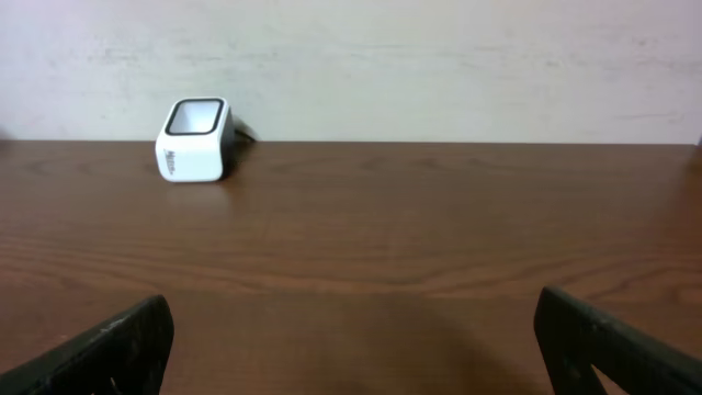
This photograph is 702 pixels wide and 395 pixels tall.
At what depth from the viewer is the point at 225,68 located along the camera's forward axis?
0.57m

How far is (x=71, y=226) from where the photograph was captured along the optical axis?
0.41 m

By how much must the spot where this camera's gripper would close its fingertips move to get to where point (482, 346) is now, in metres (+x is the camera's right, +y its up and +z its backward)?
(0.103, -0.080, -0.177)

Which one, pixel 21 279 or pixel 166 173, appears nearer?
pixel 21 279

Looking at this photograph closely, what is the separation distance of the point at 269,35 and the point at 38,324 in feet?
1.47

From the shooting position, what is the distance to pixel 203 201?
45.6 cm

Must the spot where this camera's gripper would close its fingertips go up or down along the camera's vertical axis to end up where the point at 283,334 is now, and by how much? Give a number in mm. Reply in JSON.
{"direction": "down", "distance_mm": 76}

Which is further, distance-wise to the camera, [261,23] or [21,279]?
[261,23]

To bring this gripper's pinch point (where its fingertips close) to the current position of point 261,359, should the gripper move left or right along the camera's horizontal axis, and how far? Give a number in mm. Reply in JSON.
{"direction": "left", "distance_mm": 65}

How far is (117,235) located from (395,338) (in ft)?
1.07

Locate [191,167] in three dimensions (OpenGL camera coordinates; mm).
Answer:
(-213, 39, -484)

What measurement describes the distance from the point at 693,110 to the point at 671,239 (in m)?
0.34

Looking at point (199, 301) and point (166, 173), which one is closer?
point (199, 301)

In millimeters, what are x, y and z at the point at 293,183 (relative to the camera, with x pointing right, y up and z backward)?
(-75, 17, -492)

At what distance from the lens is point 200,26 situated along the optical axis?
0.54m

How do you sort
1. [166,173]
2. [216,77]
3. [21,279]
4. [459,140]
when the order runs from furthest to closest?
[459,140], [216,77], [166,173], [21,279]

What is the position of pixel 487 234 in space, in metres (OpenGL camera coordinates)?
(0.153, -0.042, -0.388)

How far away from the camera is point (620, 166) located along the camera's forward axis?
0.52 m

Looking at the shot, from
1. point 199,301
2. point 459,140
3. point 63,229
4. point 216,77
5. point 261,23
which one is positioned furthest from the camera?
point 459,140

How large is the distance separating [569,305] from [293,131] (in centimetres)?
57.1

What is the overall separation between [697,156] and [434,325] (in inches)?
22.31

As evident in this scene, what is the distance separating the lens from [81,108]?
23.99 inches

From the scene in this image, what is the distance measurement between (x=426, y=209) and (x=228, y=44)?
0.39m

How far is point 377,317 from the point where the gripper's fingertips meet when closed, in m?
0.21

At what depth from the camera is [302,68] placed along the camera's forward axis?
56.1 cm

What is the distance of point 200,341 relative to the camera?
27.9 centimetres

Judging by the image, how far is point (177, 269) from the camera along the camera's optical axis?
0.35 meters
